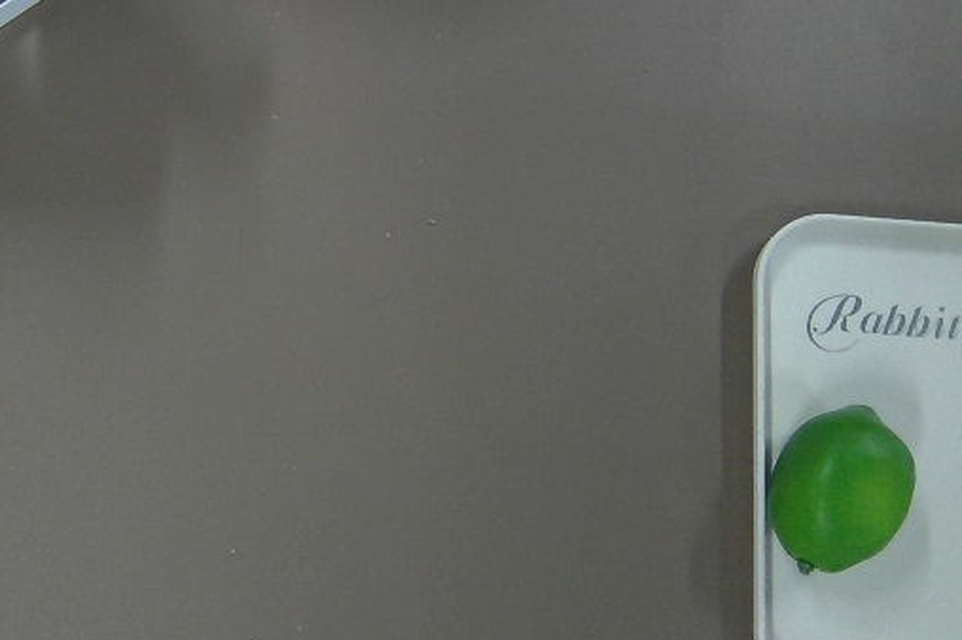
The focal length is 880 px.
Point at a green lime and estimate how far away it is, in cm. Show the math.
Position in the image: (845, 489)
Endpoints: (779, 542), (899, 437)
Apparent span = sqrt((899 - 779)^2 + (542 - 437)^2) = 159 px
Actual span ≈ 6.5 cm
Depth = focal length * actual span / apparent span = 880 * 6.5 / 159 = 36.0 cm
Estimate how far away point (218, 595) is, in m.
0.38
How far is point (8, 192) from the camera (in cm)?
41.0
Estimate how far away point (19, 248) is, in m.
0.41
